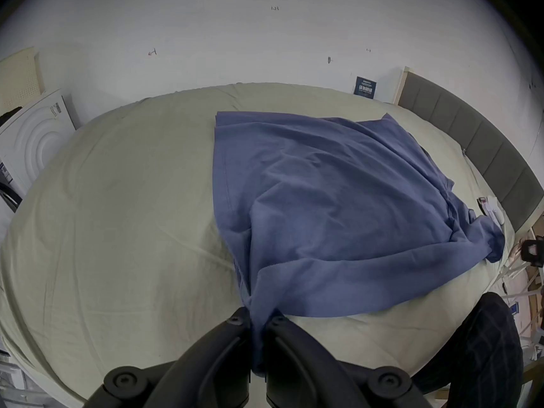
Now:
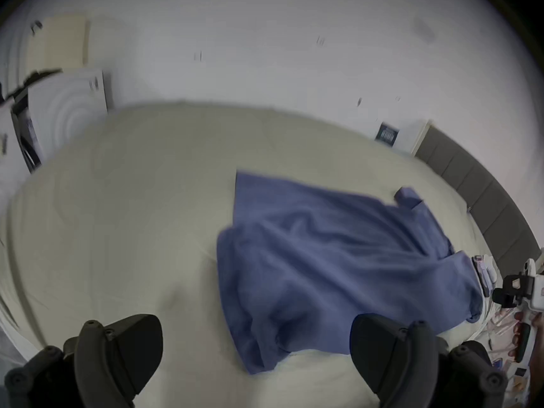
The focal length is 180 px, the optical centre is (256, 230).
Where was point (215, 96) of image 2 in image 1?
[178, 84]
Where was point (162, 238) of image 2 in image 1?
[139, 240]
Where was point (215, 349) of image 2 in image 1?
hidden
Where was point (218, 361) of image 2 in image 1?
hidden
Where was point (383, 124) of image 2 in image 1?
[358, 78]
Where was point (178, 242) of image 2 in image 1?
[154, 240]
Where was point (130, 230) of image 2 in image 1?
[109, 240]
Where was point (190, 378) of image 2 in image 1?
hidden
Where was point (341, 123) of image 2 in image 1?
[314, 84]
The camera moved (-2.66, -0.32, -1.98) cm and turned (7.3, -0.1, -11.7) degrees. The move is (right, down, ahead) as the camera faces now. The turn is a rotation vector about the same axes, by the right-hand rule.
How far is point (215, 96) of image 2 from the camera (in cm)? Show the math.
Same point in image 1: (178, 84)
Lens distortion: too large to triangulate
Depth ≈ 82.8 cm
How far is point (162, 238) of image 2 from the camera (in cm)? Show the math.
Same point in image 1: (139, 240)
Lens distortion: too large to triangulate
Depth ≈ 21.5 cm
